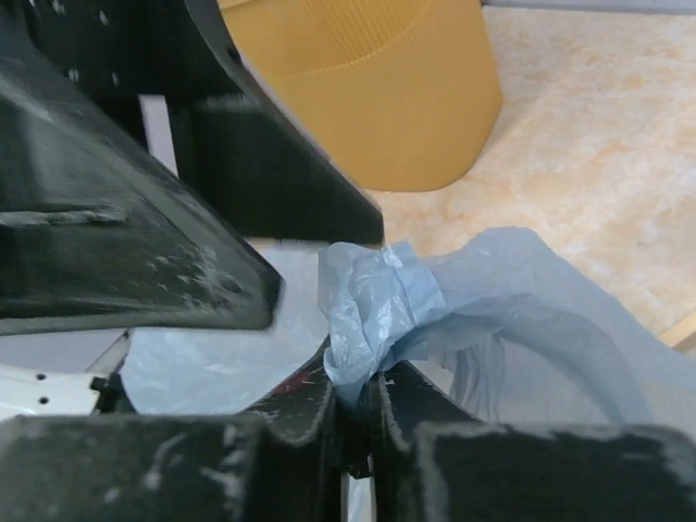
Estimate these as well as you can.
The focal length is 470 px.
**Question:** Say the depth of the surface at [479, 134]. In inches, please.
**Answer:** Maybe 21.9 in.

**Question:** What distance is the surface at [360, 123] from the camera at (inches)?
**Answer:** Estimated at 20.2 in.

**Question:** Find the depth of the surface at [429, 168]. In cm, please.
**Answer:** That's 54.9 cm.

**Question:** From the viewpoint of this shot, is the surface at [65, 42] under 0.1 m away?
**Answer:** nope

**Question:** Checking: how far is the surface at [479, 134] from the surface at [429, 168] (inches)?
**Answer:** They're about 3.0 in apart.

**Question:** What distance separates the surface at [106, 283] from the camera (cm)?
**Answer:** About 10.3 cm from the camera.

